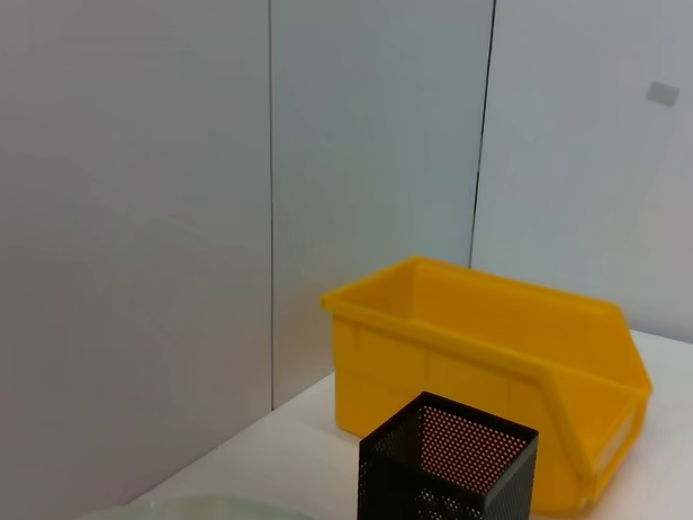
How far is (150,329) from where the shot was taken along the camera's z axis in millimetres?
464

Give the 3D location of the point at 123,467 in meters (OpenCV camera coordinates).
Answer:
(-0.152, 0.142, 0.471)

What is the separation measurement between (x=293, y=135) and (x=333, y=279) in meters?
0.152

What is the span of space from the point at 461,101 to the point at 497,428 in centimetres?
48.4

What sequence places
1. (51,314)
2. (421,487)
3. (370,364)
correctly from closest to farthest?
(421,487) < (51,314) < (370,364)

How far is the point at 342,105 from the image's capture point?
59.2 cm

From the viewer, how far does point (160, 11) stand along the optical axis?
0.418m

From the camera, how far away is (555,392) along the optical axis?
16.89 inches

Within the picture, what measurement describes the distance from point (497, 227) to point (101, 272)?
567 mm

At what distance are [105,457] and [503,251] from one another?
0.570 m

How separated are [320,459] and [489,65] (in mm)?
519

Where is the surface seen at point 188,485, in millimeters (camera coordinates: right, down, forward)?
(-115, 165, 502)

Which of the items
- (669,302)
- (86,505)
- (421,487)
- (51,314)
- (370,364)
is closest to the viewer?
(421,487)

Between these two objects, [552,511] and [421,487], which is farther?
[552,511]

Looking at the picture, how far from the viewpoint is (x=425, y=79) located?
27.73 inches

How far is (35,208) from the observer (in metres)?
0.379

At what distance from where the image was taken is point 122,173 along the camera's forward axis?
0.419 metres

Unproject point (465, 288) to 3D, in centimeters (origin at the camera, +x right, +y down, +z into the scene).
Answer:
(10.4, 2.5, 60.0)

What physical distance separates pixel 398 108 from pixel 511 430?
0.379m

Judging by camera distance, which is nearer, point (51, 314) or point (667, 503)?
point (51, 314)

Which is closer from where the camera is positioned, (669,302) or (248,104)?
(248,104)

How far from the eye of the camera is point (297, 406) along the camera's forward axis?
1.998 feet

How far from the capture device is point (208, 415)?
0.532 m
